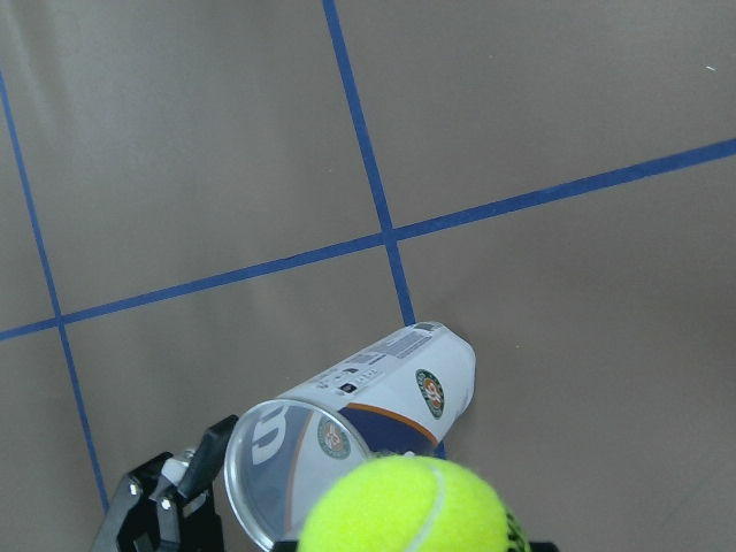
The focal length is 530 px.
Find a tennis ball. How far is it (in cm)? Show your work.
Position in the image: (397, 503)
Opposite edges: (316, 503), (503, 503)
Size in the image = 503 - 316 = 187 px
Actual size ≈ 4.8 cm
Depth = focal length × actual size / size in the image = 530 × 4.8 / 187 = 13.6 cm
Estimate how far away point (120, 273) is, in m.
0.54
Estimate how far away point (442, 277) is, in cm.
41.2
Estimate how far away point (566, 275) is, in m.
0.38
